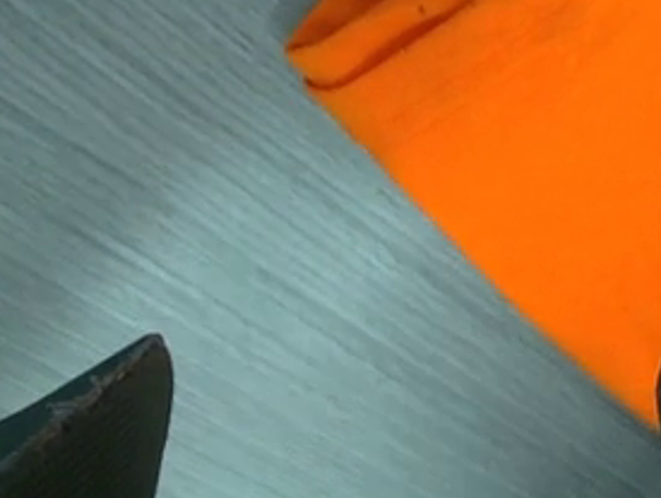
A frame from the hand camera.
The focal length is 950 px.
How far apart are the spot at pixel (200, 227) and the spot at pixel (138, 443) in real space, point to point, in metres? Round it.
0.12m.
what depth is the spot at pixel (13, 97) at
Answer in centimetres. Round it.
23cm.
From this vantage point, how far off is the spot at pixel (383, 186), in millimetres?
249mm.
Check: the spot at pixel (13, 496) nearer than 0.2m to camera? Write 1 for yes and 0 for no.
1
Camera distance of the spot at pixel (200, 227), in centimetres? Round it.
25cm.
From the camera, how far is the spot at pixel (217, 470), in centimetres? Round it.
28cm.
